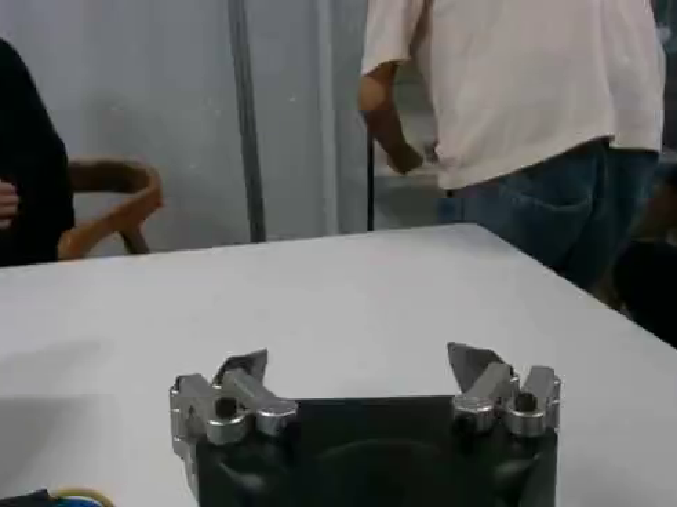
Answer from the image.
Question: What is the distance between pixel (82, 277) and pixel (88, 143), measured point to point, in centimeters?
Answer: The distance of pixel (82, 277) from pixel (88, 143) is about 136.8 cm.

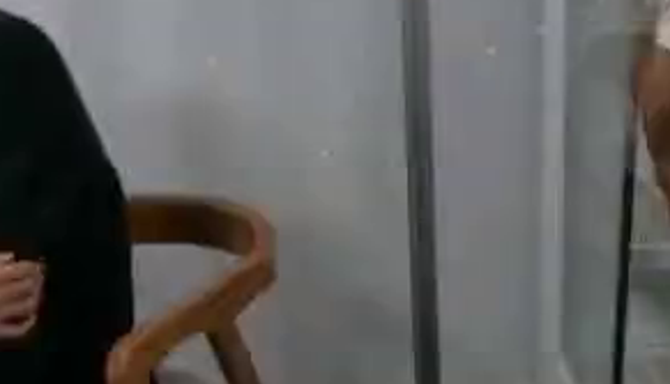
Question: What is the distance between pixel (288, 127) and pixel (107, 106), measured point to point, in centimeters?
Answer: The distance of pixel (288, 127) from pixel (107, 106) is about 40.3 cm.

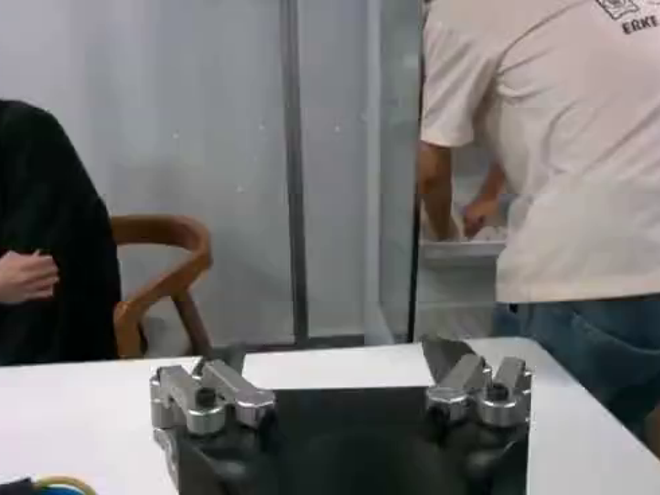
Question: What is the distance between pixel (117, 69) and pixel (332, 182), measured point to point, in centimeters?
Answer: The distance of pixel (117, 69) from pixel (332, 182) is about 89.2 cm.

